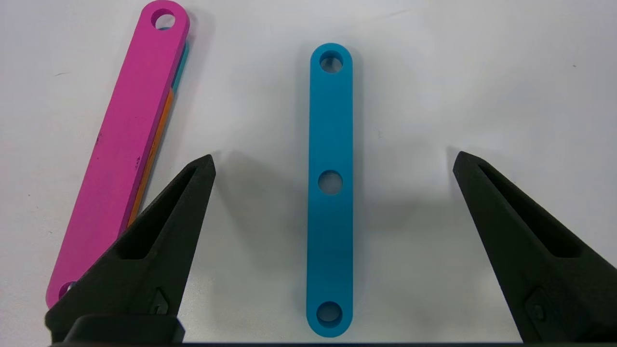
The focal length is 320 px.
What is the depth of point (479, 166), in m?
0.11
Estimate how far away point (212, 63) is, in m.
0.14
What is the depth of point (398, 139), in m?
0.14
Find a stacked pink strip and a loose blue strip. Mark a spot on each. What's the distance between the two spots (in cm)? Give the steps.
Stacked pink strip: at (125, 149), depth ≈ 12.4 cm
Loose blue strip: at (330, 231), depth ≈ 12.4 cm
Difference in the image plane ≈ 8.8 cm
Depth difference = 12.4 − 12.4 = 0.0 cm
Distance = √(difference in the image plane² + depth difference²) = √(8.8² + 0.0²) = 8.8 cm
